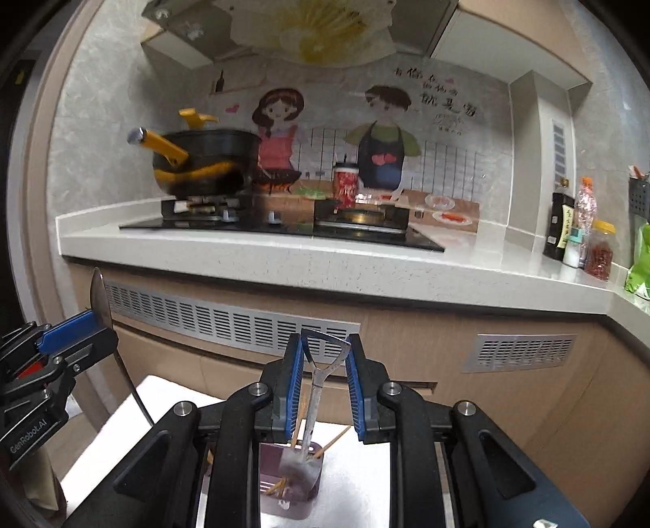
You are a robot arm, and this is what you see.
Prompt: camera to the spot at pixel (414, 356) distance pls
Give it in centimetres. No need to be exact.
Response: roughly 36 cm

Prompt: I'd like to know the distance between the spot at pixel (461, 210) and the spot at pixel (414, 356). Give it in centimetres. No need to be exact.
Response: roughly 67 cm

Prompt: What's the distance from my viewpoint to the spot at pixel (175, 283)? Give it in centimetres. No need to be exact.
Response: roughly 38 cm

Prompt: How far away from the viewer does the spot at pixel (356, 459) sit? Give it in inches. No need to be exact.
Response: roughly 13 in

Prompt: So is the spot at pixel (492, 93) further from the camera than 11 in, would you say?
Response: yes

